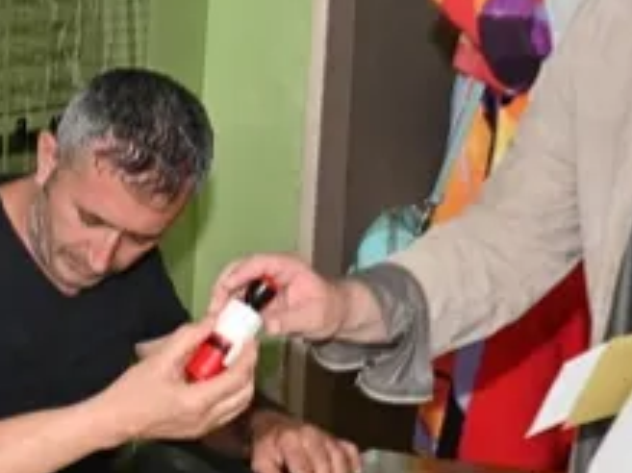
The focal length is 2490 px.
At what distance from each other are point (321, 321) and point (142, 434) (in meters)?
0.31

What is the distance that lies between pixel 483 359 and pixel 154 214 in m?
1.24

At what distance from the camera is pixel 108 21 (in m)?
4.43

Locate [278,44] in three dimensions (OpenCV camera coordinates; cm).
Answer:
(-7, -37, 478)

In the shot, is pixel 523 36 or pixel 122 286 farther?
pixel 523 36

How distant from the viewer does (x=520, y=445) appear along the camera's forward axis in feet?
14.3

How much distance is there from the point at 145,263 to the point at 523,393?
1023 mm

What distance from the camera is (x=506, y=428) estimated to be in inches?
170

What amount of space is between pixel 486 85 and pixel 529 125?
4.31 feet

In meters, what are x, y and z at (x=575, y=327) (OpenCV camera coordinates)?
(0.44, 0.16, 4.32)

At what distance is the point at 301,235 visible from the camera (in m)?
4.82

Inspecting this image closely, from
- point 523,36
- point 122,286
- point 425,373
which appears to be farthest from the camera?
point 523,36

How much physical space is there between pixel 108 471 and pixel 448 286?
847mm

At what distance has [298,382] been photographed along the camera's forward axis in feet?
16.1

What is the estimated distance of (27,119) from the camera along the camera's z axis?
4.23 meters

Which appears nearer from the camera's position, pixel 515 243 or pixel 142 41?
pixel 515 243

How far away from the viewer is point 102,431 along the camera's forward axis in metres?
2.53

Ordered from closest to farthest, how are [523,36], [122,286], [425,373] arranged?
[425,373] < [122,286] < [523,36]

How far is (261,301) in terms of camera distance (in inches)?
106

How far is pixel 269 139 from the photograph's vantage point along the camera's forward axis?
4829 mm

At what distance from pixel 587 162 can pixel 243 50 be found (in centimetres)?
194

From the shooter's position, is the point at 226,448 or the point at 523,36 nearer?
the point at 226,448

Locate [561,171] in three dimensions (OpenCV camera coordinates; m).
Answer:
(0.29, -0.08, 3.02)
